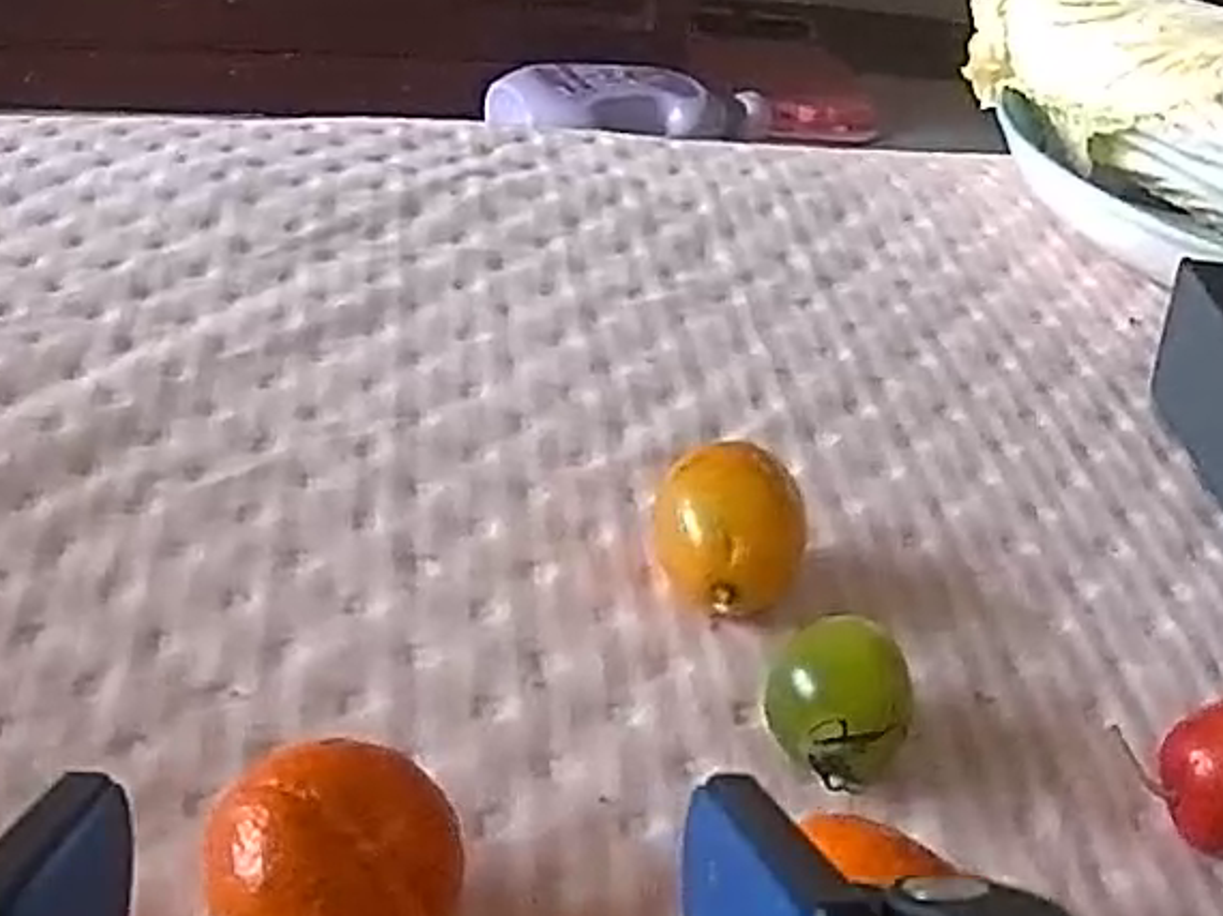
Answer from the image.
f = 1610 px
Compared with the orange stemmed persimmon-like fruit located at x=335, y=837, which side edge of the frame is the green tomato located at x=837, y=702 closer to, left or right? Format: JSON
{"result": "right"}
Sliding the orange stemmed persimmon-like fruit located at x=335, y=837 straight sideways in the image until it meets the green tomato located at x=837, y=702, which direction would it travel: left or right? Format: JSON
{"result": "right"}
